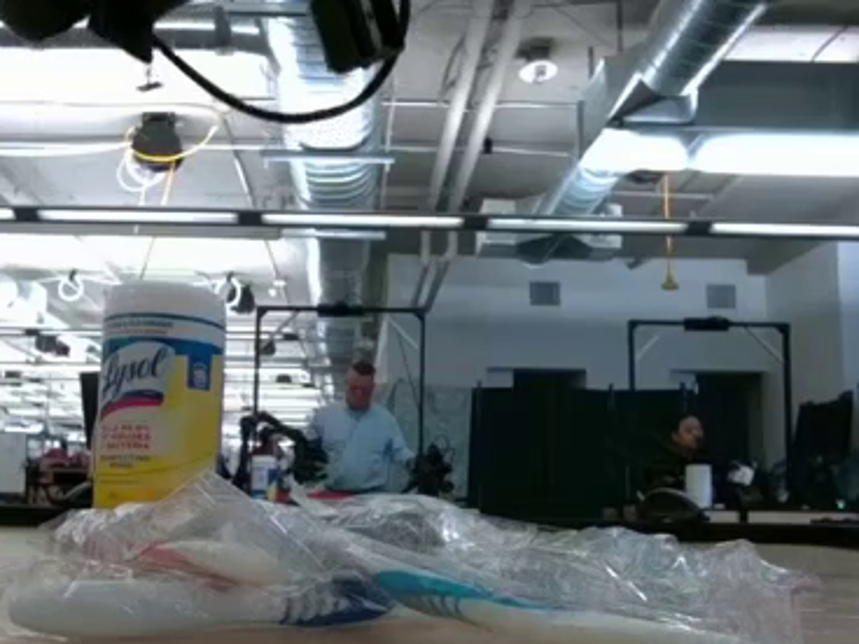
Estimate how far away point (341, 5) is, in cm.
33.6
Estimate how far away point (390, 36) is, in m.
0.361
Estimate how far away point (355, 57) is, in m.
0.347
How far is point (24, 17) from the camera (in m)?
0.404
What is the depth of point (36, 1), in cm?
39.3
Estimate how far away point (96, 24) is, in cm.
38.8
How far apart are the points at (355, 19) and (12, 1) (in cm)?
18.7
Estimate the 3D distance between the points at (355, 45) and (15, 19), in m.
0.197
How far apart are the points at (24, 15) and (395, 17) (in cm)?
19.6
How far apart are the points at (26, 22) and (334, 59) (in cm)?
18.1
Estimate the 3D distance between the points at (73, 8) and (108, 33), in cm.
4.3
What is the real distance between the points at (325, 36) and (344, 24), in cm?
1.1
